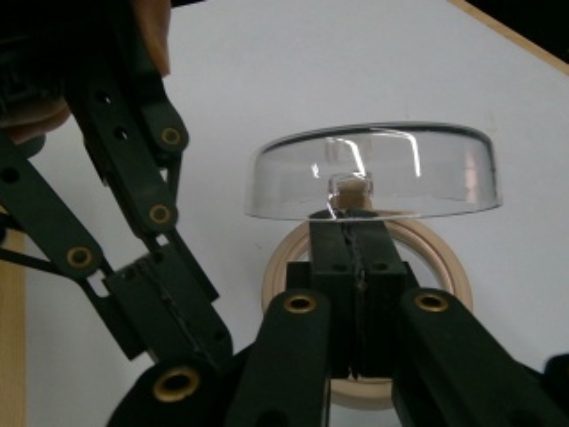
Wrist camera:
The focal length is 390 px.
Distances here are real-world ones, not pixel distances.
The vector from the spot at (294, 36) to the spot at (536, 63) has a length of 25.8 centimeters.
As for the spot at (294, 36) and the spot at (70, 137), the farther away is the spot at (294, 36).
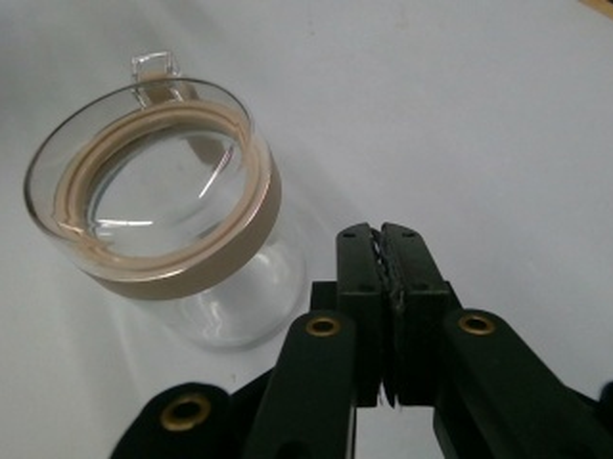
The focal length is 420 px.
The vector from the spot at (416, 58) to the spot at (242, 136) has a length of 20.0 centimeters.
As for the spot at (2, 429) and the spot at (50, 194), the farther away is the spot at (2, 429).
